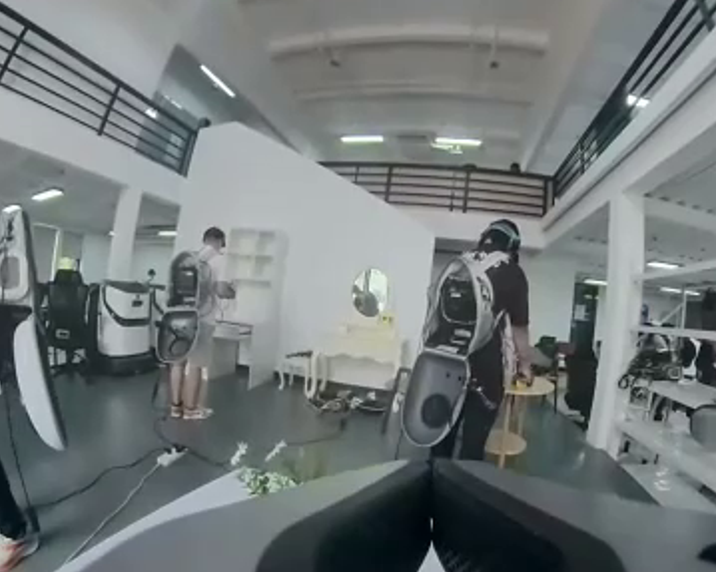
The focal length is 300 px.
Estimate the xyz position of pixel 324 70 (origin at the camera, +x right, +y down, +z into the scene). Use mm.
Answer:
(-830, -4278, 5531)

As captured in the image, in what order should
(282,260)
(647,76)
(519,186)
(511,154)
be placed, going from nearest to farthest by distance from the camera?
(647,76) → (282,260) → (519,186) → (511,154)

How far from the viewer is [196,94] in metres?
4.630

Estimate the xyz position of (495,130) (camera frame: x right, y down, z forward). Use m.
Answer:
(2.629, -3.218, 5.370)

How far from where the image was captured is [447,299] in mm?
1406

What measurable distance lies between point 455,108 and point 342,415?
589.4 centimetres

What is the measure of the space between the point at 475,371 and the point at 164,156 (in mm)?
5070

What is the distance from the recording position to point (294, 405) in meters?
3.024

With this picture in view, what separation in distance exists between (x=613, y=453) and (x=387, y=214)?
140.58 inches

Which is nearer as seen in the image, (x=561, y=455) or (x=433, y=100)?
(x=561, y=455)

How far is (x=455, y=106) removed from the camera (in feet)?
17.899

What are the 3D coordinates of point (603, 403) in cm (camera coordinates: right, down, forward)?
(213.5, 104.3, 200.0)

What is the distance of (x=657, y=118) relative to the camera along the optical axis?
1387 millimetres

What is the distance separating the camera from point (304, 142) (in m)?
6.398

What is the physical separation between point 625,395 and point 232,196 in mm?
5059

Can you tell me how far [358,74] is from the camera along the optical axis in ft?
18.178

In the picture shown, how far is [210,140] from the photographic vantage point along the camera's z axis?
169.86 inches

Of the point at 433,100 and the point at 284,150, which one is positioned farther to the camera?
the point at 433,100

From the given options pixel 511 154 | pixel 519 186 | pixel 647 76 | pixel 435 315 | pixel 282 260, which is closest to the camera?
pixel 435 315

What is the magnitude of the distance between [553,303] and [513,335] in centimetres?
378.0

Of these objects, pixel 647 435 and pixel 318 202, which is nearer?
pixel 647 435

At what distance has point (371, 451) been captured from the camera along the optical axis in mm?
2145

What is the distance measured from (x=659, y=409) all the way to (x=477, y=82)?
19.860 feet
